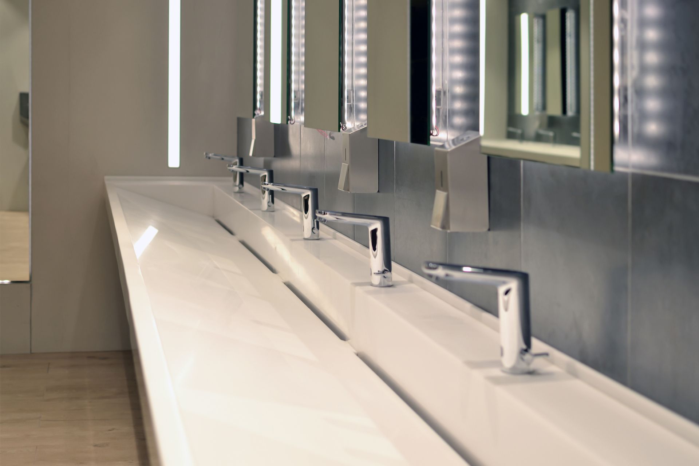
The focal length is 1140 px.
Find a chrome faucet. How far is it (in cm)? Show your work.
Pixel: (506, 309)
Edges: (467, 266), (533, 371)
Size in the image = √((533 − 467)² + (371 − 266)²) = 124 px
Real size ≈ 17.0 cm
Depth = focal length × real size / size in the image = 1140 × 17.0 / 124 = 156.3 cm
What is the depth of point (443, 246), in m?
2.048
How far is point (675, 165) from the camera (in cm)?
138.1
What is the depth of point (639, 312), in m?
1.458
